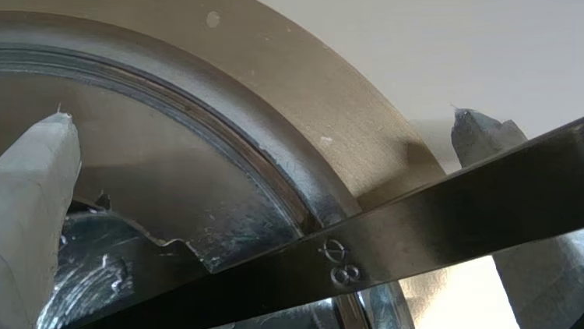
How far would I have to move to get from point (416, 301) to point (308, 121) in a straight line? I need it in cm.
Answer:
6.2
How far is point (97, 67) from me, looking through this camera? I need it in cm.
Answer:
15.7
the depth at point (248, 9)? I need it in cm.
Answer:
17.0
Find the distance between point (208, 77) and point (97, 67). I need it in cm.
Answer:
3.6
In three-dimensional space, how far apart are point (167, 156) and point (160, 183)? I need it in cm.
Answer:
0.9
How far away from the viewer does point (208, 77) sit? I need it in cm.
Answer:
16.1
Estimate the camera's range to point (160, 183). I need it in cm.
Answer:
15.7
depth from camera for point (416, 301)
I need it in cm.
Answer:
15.2
